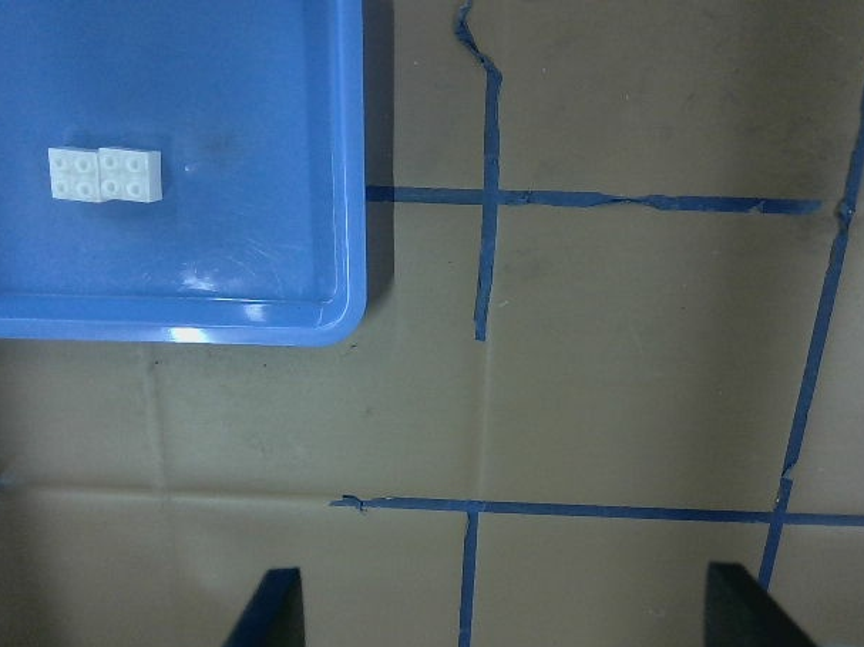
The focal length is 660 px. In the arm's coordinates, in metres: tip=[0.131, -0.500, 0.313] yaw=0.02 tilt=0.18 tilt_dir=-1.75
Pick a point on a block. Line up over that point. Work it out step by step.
Block: at (73, 167)
Going straight down, the gripper lands at: (485, 305)
Gap right in the picture ≈ -0.265 m
Gap up in the picture ≈ 0.099 m
Picture right, in the arm's axes = (cos(yaw), sin(yaw)) = (cos(0.02), sin(0.02)) = (1.000, 0.020)
Picture up, in the arm's axes = (-sin(yaw), cos(yaw)) = (-0.020, 1.000)
Move = gap right × picture right + gap up × picture up = -0.265 × (1.000, 0.020) + 0.099 × (-0.020, 1.000) = (-0.267, 0.094) m
New position = tip + move = (0.131, -0.500) + (-0.267, 0.094) = (-0.136, -0.406) m
Distance to move = √((-0.267)² + 0.094²) = 0.283 m
Lined up to begin with (within 0.02 m)? 0.283 ≥ 0.02, so no
